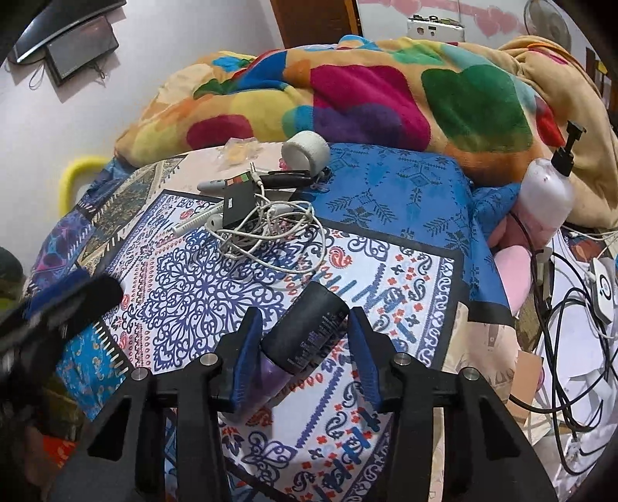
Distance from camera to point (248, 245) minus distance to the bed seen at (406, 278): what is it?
2.8 cm
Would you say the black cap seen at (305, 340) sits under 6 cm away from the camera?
Nope
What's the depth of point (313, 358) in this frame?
11.9 cm
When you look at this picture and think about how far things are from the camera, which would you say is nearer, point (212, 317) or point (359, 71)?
Point (212, 317)
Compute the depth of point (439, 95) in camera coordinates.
20.4 cm
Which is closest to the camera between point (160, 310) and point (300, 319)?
Point (300, 319)
